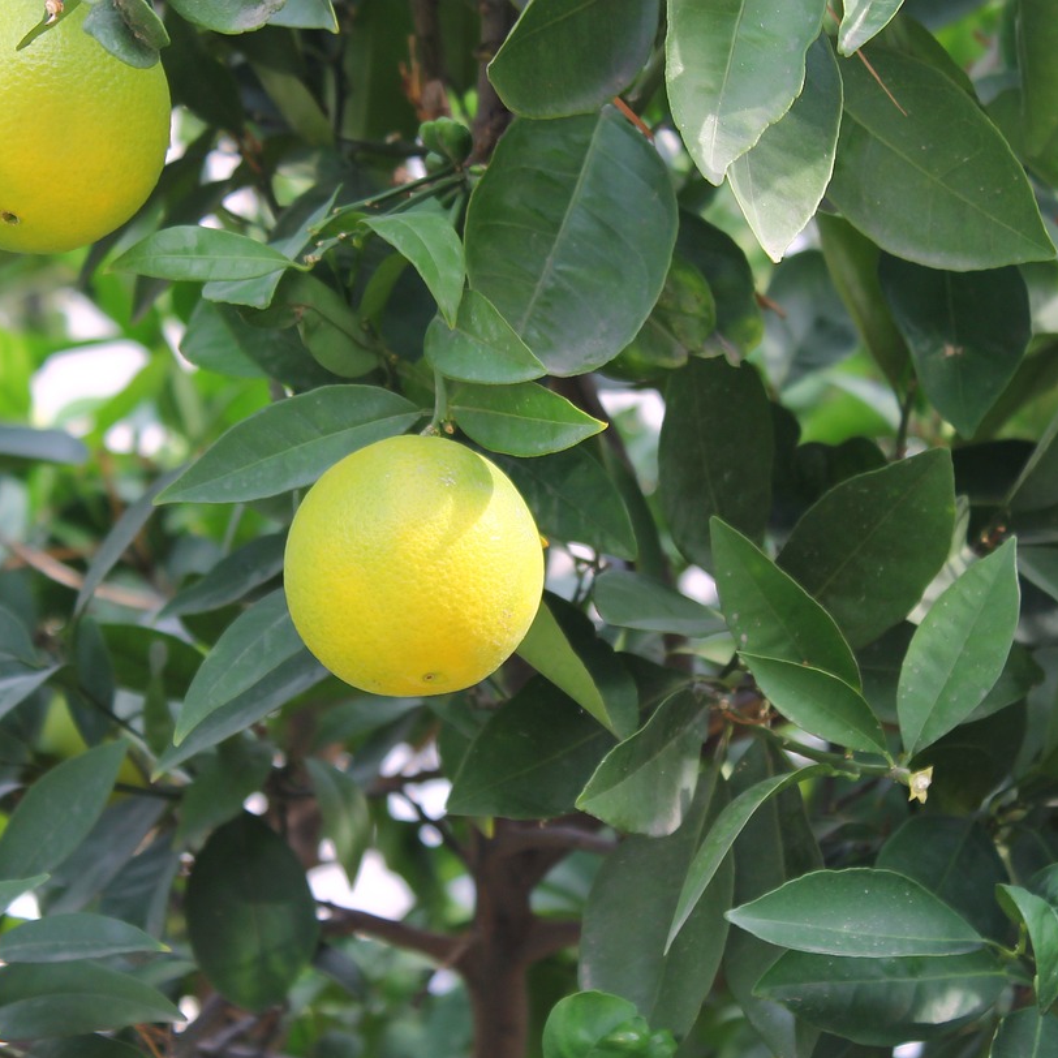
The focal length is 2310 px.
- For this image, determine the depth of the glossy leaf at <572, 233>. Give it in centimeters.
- 70.2 cm.
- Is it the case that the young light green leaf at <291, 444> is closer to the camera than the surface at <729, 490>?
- Yes.
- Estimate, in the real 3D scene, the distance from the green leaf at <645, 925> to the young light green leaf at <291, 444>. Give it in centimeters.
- 19.8 cm.
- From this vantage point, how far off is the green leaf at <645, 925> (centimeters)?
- 74.2 cm.
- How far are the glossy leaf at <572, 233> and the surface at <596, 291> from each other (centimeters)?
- 2.2 cm.
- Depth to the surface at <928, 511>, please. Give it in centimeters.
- 72.9 cm.
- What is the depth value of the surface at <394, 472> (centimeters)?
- 64.2 cm.
